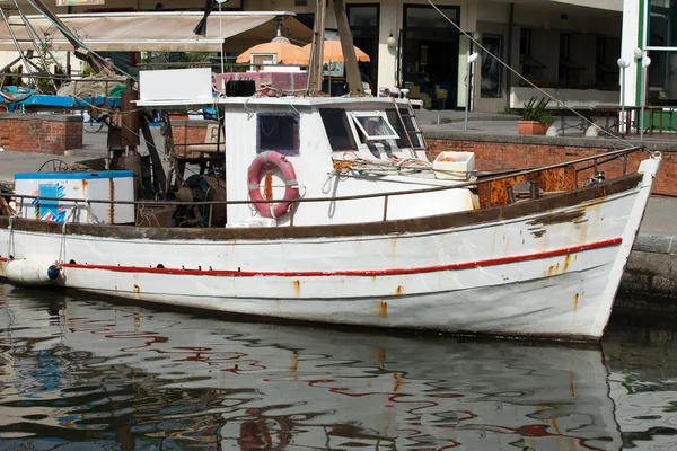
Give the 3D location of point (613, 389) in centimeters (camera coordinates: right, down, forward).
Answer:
(236, 141, 897)

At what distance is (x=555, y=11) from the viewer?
33438 millimetres

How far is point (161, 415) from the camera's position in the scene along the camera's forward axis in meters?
8.15

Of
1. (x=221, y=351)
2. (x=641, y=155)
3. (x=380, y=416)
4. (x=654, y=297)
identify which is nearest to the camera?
(x=380, y=416)

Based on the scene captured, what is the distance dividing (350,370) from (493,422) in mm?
1732

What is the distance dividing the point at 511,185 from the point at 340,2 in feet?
10.6

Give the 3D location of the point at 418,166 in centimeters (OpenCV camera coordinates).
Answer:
(83, -62, 1089)

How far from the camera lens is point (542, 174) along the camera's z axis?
10.5m

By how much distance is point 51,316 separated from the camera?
37.7 feet

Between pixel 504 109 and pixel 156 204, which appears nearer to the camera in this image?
pixel 156 204

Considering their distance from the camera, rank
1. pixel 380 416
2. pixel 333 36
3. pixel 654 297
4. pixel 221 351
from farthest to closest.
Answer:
pixel 333 36 > pixel 654 297 > pixel 221 351 > pixel 380 416

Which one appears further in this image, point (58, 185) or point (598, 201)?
point (58, 185)

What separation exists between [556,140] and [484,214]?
747cm

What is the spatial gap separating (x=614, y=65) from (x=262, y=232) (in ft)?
91.9

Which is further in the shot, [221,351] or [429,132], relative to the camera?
[429,132]

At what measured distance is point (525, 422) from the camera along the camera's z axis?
319 inches

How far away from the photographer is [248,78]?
38.3 ft

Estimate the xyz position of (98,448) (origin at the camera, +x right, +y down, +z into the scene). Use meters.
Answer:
(-1.72, 1.60, 7.46)

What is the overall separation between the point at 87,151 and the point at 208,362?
1274 centimetres

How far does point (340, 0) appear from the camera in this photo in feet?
38.8

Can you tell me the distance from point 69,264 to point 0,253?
3.81 feet

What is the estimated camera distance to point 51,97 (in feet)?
73.3

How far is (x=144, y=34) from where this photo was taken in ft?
68.4
